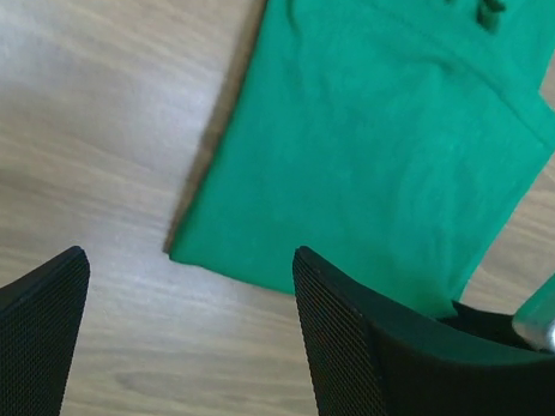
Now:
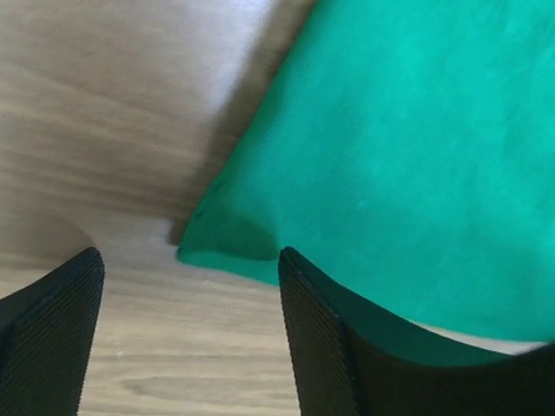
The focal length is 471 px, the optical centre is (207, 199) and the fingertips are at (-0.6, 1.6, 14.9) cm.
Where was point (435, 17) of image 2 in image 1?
[296, 110]
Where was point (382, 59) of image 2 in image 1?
[272, 132]
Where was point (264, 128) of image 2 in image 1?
[212, 178]
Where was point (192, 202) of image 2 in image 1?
[173, 224]
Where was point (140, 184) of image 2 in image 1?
[141, 210]
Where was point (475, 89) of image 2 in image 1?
[327, 147]
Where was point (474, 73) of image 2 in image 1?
[324, 139]
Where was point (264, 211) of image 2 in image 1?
[217, 226]
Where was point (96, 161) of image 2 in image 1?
[114, 195]
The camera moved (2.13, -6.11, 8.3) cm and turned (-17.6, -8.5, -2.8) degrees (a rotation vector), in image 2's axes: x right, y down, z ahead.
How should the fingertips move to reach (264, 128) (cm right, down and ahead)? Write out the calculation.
In image 1: (212, 178)
Lens distortion: small
Without the rotation = (212, 178) rotated by (17.6, 8.5, 2.8) degrees = (291, 27)
Disparity in y = 27 - 128 = -101 px
Pixels from centre = 27 - 199 = -172 px
Depth = (focal length × move down - pixels from centre × move ahead) / disparity = (471 × (-6.11) - (-172) × 8.3) / (-101) = (-2877.81 - (-1427.6)) / (-101) = -1450.21 / (-101) = 14.4 cm
Right of the camera = (x - centre x) × depth / focal length = (264 - 207) × 14.4 / 471 = 1.7 cm
Down from the camera = (y - centre y) × depth / focal length = (128 - 199) × 14.4 / 471 = -2.2 cm
From the fingertips = (right, down, depth) - fingertips = (1.7, -2.2, 14.4) - (-0.6, 1.6, 14.9) = (2.3, -3.8, -0.5) cm
Between the fingers? no
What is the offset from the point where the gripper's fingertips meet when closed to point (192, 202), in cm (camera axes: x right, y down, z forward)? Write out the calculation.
In image 1: (173, 224)
Lens distortion: small
Without the rotation = (173, 224) rotated by (17.6, 8.5, 2.8) degrees = (246, 76)
Disparity in y = 76 - 202 = -126 px
Pixels from centre = 76 - 199 = -123 px
Depth = (focal length × move down - pixels from centre × move ahead) / disparity = (471 × (-6.11) - (-123) × 8.3) / (-126) = (-2877.81 - (-1020.9)) / (-126) = -1856.91 / (-126) = 14.7 cm
Right of the camera = (x - centre x) × depth / focal length = (192 - 207) × 14.7 / 471 = -0.5 cm
Down from the camera = (y - centre y) × depth / focal length = (202 - 199) × 14.7 / 471 = 0.1 cm
From the fingertips = (right, down, depth) - fingertips = (-0.5, 0.1, 14.7) - (-0.6, 1.6, 14.9) = (0.1, -1.5, -0.2) cm
Between the fingers? maybe
